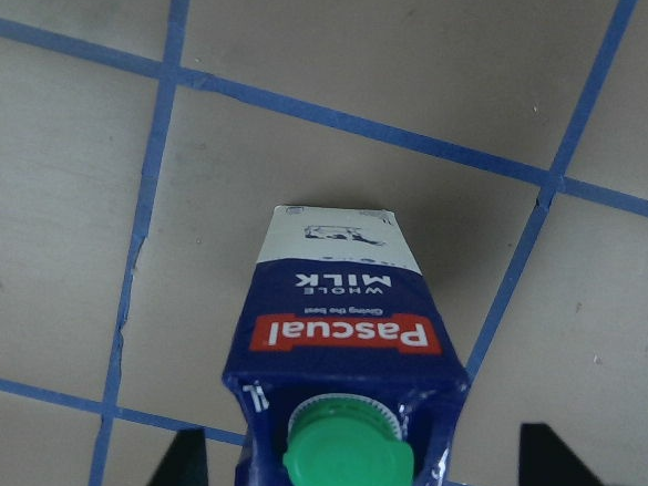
Estimate how far point <170, 476> lies from point <472, 101> in the physical scene. Answer in a sentence. -> In the real scene, point <472, 101> and point <170, 476> are separated by 25.5 centimetres, point to point.
Order point <271, 145> and point <170, 476> by distance to the camera: which is closest? Answer in a sentence. -> Point <271, 145> and point <170, 476> differ in depth, and the closer of them is point <170, 476>.
Guess how far point <605, 372> is from the lens. Answer in a sentence. -> Relative to the camera, point <605, 372> sits at a depth of 35.3 centimetres.
What's the depth of point <640, 112> in this frame? Answer in a sentence. -> The image puts point <640, 112> at a depth of 29.9 centimetres.
